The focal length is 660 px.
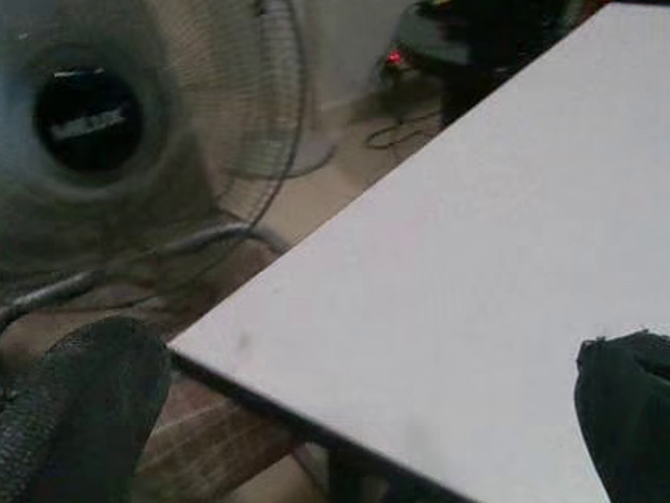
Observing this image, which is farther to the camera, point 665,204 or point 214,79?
point 214,79

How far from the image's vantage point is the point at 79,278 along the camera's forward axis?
0.757 meters

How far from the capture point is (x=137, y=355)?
0.088m

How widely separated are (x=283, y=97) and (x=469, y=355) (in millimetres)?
470

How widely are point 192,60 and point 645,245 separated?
452 mm

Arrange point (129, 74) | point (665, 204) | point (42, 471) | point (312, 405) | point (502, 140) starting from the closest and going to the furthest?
point (42, 471) < point (312, 405) < point (665, 204) < point (502, 140) < point (129, 74)

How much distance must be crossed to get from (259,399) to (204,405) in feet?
1.260

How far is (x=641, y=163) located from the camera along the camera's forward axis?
468mm

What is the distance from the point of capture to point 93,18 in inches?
23.31

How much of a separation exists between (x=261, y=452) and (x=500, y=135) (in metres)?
0.415

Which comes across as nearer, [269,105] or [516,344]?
[516,344]

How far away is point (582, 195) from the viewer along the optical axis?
17.20 inches

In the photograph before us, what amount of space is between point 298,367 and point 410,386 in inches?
2.19

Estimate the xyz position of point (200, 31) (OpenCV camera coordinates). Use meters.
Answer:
(-0.131, -0.212, 0.645)

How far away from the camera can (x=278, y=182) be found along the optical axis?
0.767 meters

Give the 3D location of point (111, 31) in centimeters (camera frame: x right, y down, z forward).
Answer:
(-20.3, -19.9, 60.1)

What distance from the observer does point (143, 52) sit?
0.620 m

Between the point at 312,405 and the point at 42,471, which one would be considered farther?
the point at 312,405

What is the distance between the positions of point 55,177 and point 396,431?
1.524ft

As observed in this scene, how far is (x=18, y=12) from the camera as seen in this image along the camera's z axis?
0.565 meters

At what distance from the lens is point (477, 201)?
437 millimetres

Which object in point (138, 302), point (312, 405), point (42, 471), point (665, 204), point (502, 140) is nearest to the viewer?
point (42, 471)

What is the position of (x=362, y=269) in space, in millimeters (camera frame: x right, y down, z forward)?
(16, 11, 382)
